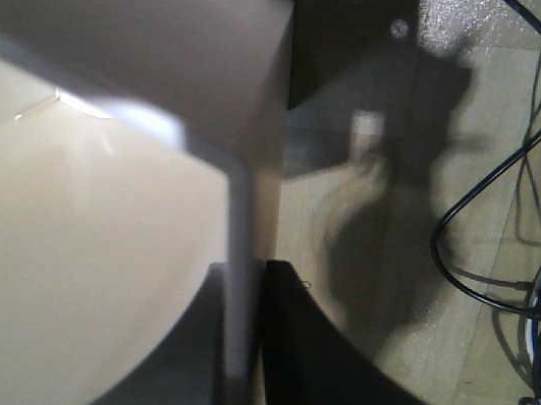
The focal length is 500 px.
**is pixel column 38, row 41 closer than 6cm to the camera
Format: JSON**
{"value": false}

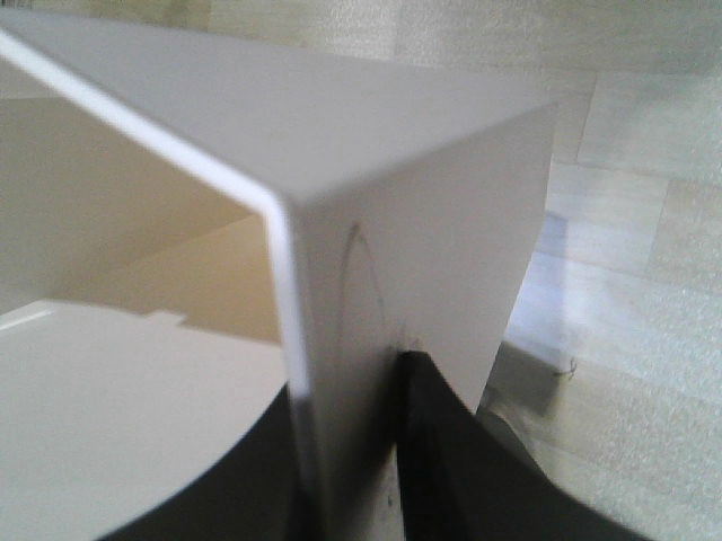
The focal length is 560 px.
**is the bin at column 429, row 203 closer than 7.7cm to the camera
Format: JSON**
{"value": false}

